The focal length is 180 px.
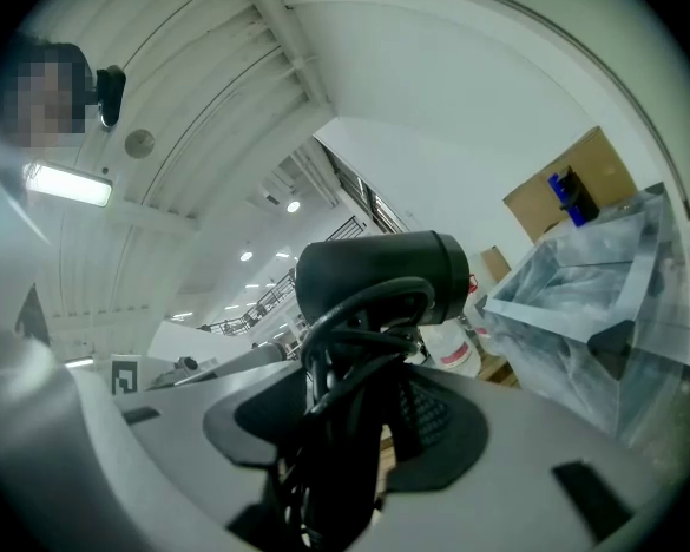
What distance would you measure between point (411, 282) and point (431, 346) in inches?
44.26

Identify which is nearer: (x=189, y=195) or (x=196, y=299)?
(x=189, y=195)

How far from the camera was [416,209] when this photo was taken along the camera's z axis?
1.743 metres

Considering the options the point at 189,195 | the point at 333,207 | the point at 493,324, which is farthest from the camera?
the point at 333,207

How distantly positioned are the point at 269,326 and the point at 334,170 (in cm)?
604.8

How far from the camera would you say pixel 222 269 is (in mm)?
5417

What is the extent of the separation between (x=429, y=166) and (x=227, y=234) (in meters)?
5.654

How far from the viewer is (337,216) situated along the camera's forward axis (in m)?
6.667

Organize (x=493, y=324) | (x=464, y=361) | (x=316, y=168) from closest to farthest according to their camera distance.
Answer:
(x=493, y=324), (x=464, y=361), (x=316, y=168)

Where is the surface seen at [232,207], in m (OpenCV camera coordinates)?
(-1.202, -0.742, 1.651)

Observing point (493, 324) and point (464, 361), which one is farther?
point (464, 361)

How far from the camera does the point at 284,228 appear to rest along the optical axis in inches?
240.56

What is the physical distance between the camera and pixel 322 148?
4197 mm

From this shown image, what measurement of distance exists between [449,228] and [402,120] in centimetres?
94.2

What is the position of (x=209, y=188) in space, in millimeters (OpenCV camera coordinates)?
(-1379, -896, 1437)

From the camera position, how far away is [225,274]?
5.595 metres

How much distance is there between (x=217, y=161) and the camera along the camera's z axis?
1296 mm

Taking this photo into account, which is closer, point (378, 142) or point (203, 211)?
point (378, 142)

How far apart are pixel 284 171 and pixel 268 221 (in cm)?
172.7

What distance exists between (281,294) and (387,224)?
464.9 centimetres

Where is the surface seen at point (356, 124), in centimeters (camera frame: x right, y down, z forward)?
(11.5, -143.3, 137.8)

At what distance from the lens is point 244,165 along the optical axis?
147.6cm

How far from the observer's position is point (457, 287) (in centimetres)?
10.7
